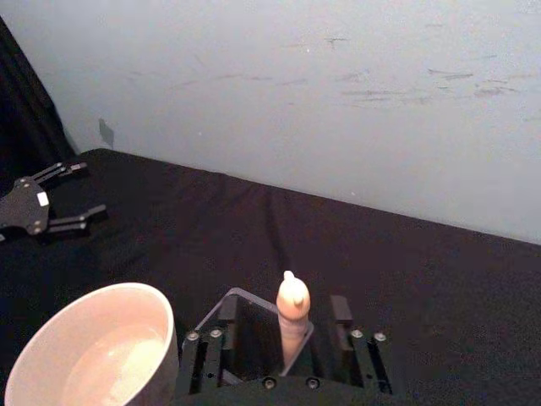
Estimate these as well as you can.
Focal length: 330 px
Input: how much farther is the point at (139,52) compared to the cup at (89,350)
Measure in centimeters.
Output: 24.9 centimetres.
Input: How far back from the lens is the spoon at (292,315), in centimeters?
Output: 16.3 centimetres.
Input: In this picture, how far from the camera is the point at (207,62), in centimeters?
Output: 49.2 centimetres.
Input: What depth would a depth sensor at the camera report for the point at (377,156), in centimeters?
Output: 42.4 centimetres.
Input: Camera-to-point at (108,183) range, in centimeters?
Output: 66.9 centimetres.
